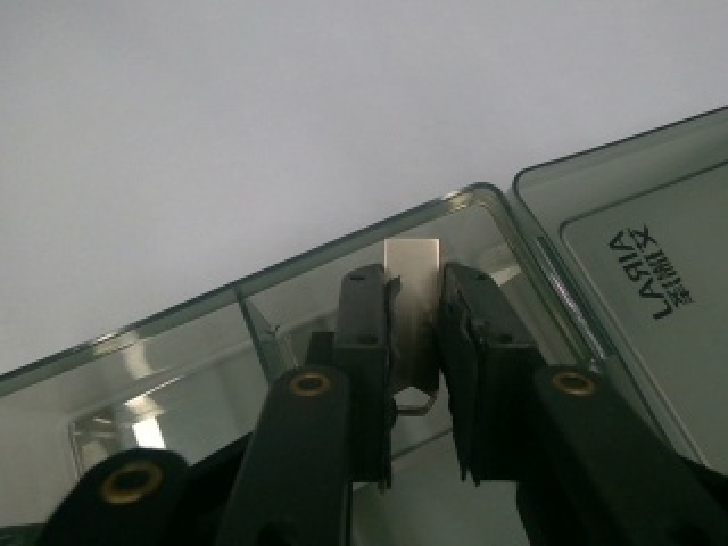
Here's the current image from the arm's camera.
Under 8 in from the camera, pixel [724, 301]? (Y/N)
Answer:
Y.
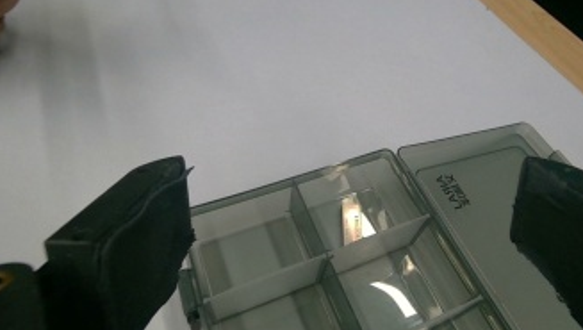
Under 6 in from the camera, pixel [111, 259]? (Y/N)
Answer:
Y.
